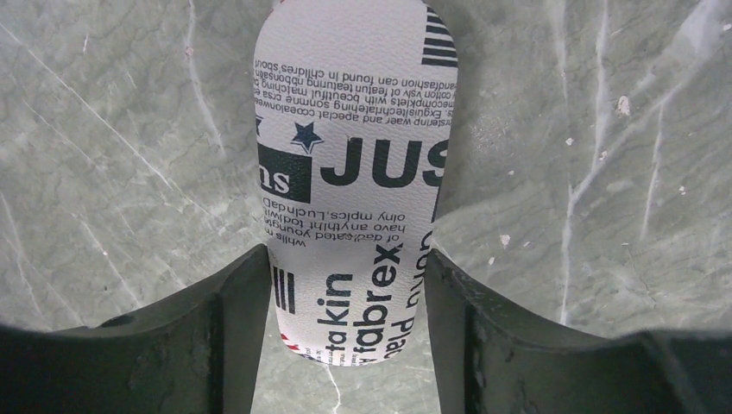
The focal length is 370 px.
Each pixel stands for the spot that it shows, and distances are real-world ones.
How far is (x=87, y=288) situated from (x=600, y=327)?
0.937ft

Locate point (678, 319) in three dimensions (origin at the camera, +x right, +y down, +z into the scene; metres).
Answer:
(0.152, 0.054, 0.179)

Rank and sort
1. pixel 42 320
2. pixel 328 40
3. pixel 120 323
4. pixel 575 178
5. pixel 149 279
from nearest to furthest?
pixel 120 323
pixel 328 40
pixel 575 178
pixel 149 279
pixel 42 320

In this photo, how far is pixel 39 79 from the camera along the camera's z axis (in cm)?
14.8

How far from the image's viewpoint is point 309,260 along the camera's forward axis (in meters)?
0.132

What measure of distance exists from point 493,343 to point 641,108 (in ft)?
0.362

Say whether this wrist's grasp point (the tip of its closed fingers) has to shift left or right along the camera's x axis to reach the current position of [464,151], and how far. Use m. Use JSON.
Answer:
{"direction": "right", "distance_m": 0.045}

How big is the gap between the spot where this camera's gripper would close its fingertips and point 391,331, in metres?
0.039

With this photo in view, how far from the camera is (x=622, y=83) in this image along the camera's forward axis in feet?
0.409

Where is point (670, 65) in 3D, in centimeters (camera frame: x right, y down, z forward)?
(10.0, -4.7, 12.0)

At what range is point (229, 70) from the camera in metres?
0.138

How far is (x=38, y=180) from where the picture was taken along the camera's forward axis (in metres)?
0.177

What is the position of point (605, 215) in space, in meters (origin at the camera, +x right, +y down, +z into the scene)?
(0.099, 0.002, 0.153)

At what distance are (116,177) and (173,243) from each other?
0.041 meters

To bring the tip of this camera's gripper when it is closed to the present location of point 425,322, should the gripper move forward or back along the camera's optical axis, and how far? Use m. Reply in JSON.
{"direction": "forward", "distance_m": 0.051}

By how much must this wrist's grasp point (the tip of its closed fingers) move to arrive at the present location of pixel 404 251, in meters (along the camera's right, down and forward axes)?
(0.020, -0.002, -0.016)

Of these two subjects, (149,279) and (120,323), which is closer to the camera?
(120,323)

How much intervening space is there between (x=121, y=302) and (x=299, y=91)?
0.637 feet

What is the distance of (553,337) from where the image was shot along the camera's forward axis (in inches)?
2.53

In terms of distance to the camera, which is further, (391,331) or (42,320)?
(42,320)

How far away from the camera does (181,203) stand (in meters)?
0.175

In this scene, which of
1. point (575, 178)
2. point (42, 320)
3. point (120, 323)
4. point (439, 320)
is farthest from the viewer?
point (42, 320)

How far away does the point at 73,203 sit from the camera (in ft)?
0.599

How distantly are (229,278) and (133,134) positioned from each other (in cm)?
9.5

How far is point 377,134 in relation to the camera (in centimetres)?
11.0

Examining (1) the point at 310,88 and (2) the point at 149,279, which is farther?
(2) the point at 149,279
